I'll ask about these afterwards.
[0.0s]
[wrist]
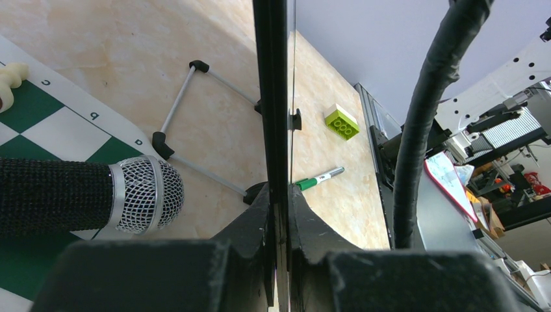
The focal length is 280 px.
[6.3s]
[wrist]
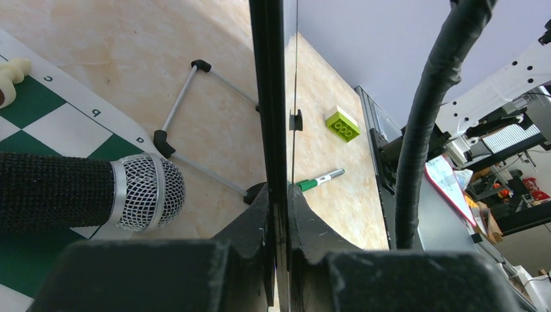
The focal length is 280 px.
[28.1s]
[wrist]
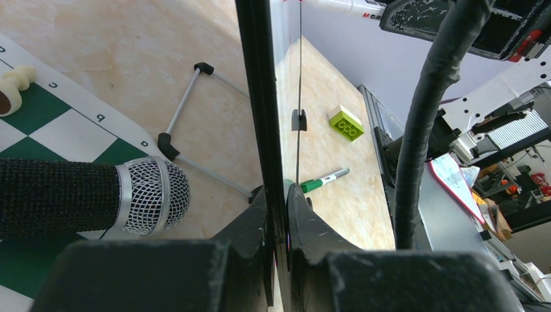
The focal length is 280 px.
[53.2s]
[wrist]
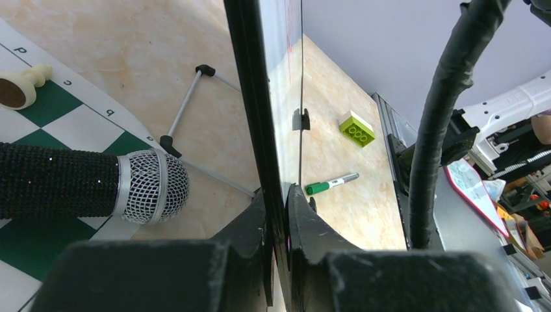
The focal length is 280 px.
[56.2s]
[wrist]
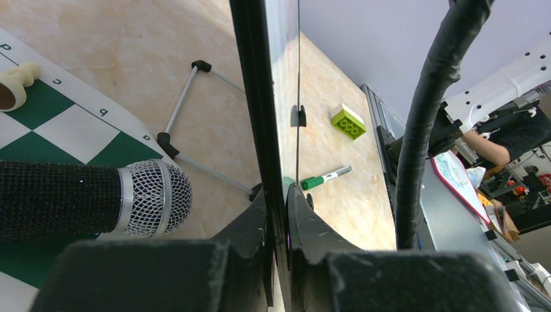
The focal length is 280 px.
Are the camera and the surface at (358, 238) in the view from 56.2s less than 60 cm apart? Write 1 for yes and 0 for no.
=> 1
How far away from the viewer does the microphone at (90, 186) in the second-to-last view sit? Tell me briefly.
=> Close to 15.4 cm.
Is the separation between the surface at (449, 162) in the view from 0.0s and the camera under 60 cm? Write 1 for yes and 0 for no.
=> 0
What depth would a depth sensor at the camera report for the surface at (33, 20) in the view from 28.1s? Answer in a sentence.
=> It's about 22.5 cm away.
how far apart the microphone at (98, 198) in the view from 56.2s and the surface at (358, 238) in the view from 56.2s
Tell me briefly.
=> 32.4 cm or so.
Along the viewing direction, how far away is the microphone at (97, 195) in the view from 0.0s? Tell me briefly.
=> Close to 15.0 cm.
